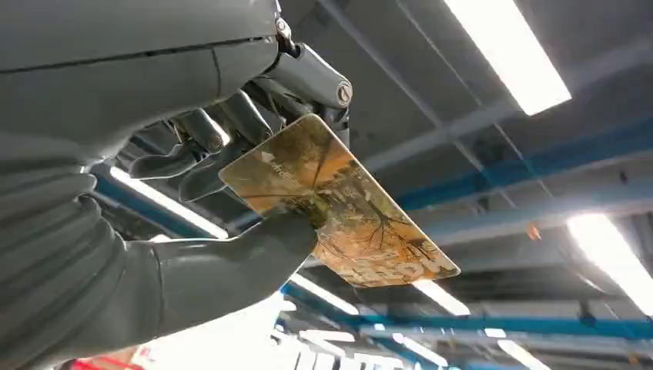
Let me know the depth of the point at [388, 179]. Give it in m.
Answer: 2.84 m
